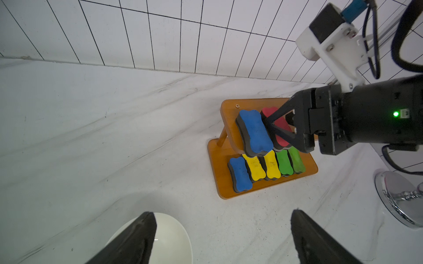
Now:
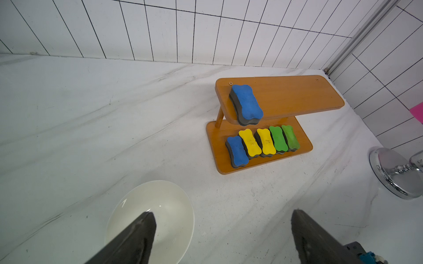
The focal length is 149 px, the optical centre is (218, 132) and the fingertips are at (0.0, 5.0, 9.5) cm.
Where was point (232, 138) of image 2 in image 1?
[235, 159]
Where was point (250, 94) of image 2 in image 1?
[258, 122]
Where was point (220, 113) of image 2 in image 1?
[223, 133]
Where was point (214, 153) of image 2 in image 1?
[215, 175]
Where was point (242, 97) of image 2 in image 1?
[251, 126]
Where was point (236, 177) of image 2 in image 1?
[237, 203]
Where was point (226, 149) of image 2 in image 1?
[228, 171]
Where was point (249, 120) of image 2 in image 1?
[258, 152]
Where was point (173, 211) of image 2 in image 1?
[169, 244]
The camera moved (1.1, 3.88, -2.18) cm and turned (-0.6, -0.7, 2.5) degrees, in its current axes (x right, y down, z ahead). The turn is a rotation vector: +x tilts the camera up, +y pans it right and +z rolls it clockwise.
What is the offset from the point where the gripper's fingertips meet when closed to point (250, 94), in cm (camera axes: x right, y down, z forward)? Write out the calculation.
Same point in image 1: (258, 122)
Lens distortion: small, but non-square pixels can throw off triangulation
Depth by eye ≈ 24.5 cm
Right of the camera ≈ 5.2 cm
Down from the camera ≈ -5.8 cm
Offset = (right, down, depth) − fingertips = (5.2, -5.8, 24.5) − (0.0, 5.0, 9.5) = (5.2, -10.8, 15.0) cm
Between the fingers? no
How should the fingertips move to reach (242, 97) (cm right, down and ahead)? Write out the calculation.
Same point in image 1: (251, 126)
Lens distortion: small, but non-square pixels can throw off triangulation
Depth by eye ≈ 23.9 cm
Right of the camera ≈ 3.9 cm
Down from the camera ≈ -5.2 cm
Offset = (right, down, depth) − fingertips = (3.9, -5.2, 23.9) − (0.0, 5.0, 9.5) = (3.9, -10.2, 14.4) cm
Between the fingers? no
